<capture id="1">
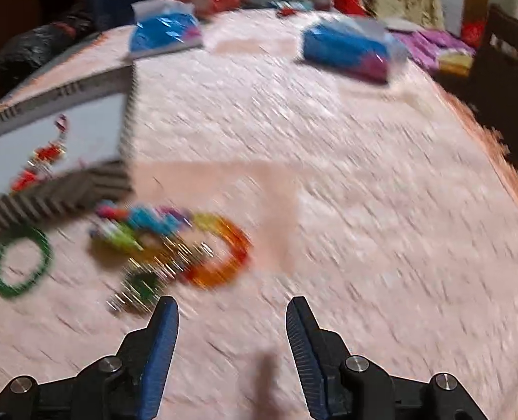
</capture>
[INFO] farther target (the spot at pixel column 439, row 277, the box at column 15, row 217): the box at column 15, row 217
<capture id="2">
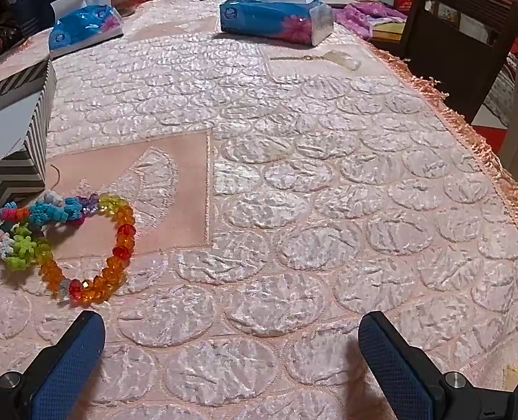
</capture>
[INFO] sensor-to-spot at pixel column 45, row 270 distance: 128mm
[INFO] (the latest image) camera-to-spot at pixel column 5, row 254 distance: 119mm
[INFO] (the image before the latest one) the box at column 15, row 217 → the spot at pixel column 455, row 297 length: 310mm
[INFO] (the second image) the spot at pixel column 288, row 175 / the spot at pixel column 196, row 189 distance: 54mm
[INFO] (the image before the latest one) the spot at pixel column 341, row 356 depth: 80mm
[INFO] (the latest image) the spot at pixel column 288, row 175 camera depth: 180mm
